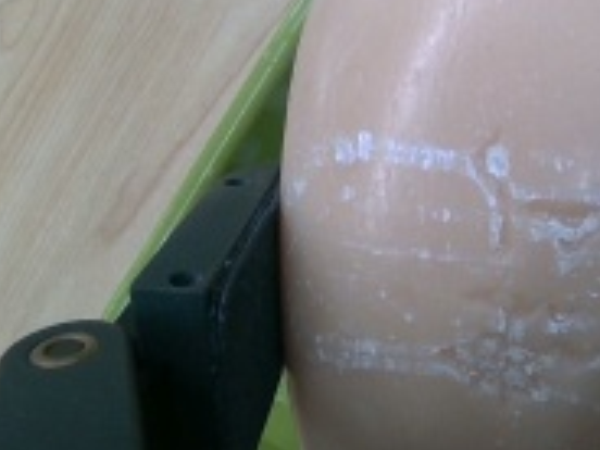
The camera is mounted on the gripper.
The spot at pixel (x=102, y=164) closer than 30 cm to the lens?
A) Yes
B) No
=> A
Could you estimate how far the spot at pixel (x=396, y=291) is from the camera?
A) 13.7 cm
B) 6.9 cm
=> B
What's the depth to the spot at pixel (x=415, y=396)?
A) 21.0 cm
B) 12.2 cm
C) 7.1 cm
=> C
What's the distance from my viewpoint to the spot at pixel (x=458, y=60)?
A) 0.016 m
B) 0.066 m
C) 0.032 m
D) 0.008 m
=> B
